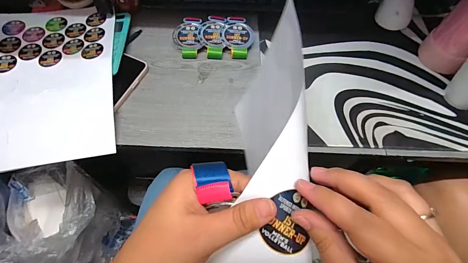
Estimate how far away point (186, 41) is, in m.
0.50
